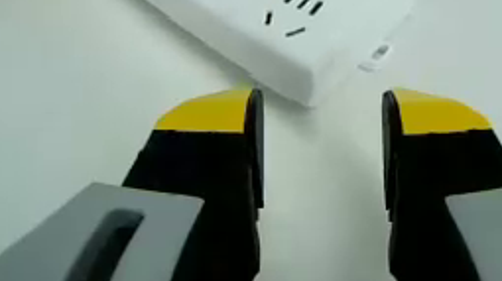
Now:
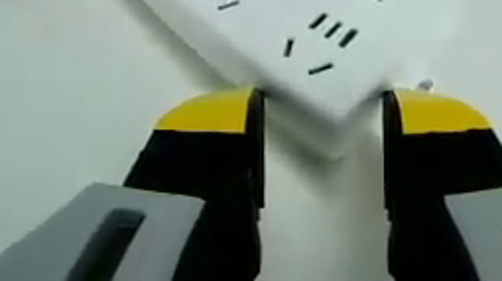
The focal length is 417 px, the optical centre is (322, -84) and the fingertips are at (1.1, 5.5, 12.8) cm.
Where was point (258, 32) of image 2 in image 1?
[242, 8]
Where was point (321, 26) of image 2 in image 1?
[294, 0]
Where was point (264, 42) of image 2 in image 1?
[247, 15]
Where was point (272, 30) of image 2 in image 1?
[254, 6]
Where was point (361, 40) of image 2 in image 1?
[326, 9]
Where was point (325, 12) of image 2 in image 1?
out of view
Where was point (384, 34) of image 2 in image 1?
[345, 5]
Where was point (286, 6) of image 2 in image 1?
out of view
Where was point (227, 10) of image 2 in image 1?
out of view
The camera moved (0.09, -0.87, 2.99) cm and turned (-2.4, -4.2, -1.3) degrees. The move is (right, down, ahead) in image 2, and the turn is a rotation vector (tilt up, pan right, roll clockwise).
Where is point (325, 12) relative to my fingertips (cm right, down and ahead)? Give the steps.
In image 1: out of view, so can't triangulate
Estimated depth: about 14.8 cm
Right of the camera = (x - centre x) * depth / focal length = (325 - 322) * 14.8 / 417 = 0.1 cm
Down from the camera = (y - centre y) * depth / focal length = (12 - (-84)) * 14.8 / 417 = 3.4 cm
From the fingertips = (right, down, depth) - fingertips = (0.1, 3.4, 14.8) - (1.1, 5.5, 12.8) = (-1.0, -2.1, 2.0) cm
Between the fingers? no
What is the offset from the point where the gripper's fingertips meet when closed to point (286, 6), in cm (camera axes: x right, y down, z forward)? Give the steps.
In image 1: out of view, so can't triangulate
Estimated depth: about 15.2 cm
Right of the camera = (x - centre x) * depth / focal length = (286 - 322) * 15.2 / 417 = -1.3 cm
Down from the camera = (y - centre y) * depth / focal length = (6 - (-84)) * 15.2 / 417 = 3.3 cm
From the fingertips = (right, down, depth) - fingertips = (-1.3, 3.3, 15.2) - (1.1, 5.5, 12.8) = (-2.4, -2.2, 2.4) cm
Between the fingers? no
